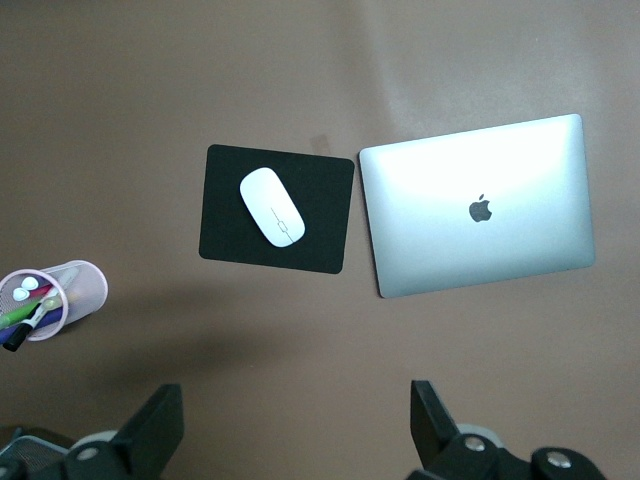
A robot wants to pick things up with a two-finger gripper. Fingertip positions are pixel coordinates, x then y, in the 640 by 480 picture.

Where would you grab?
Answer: [[249, 221], [296, 193]]

